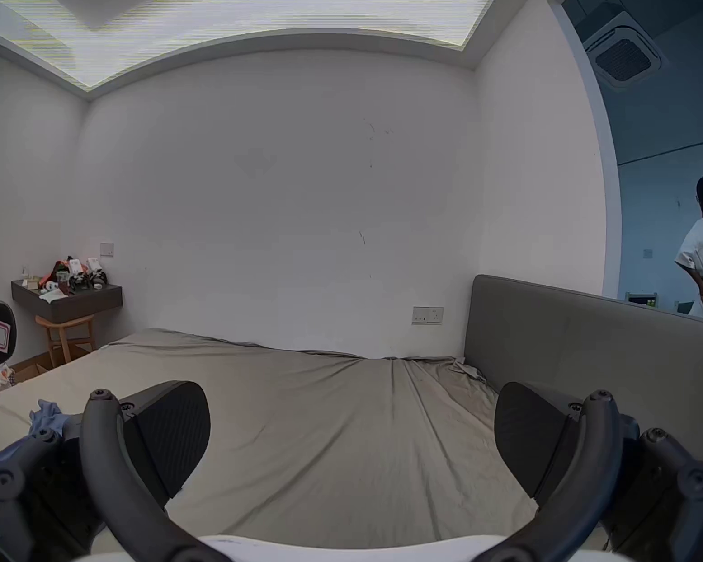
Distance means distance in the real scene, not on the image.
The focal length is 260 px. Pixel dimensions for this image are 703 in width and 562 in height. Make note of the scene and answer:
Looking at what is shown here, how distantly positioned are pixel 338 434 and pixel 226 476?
369 millimetres

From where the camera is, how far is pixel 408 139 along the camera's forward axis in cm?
126.3

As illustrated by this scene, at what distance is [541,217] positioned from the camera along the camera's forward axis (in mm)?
833

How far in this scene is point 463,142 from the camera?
1.271m

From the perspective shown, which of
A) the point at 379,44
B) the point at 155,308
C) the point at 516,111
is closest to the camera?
the point at 516,111

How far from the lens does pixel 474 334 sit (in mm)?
1265

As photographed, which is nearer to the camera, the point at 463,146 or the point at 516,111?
the point at 516,111

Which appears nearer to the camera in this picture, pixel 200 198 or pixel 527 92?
pixel 527 92

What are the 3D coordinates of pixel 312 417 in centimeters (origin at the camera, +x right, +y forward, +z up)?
(-13.3, 81.2, -47.4)

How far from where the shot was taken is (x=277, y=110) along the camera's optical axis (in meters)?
1.218

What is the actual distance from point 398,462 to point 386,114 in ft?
5.211

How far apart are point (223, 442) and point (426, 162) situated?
1536 mm

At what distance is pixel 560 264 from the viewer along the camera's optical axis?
732 millimetres

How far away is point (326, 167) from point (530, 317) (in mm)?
1191

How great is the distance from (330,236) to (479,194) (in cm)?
89.4

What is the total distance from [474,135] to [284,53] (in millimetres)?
1303

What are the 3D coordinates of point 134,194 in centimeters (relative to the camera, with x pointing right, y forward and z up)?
(-143.9, 123.7, 54.3)

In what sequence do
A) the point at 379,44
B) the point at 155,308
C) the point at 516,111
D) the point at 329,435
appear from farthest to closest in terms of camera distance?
the point at 155,308 → the point at 379,44 → the point at 516,111 → the point at 329,435

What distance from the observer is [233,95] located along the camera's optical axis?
3.903 feet

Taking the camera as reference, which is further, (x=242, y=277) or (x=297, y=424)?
(x=242, y=277)

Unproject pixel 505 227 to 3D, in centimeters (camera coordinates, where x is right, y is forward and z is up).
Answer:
(75.7, 110.4, 25.2)

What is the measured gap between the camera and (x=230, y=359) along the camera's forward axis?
115.4 centimetres

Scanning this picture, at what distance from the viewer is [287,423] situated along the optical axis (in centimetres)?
75.7
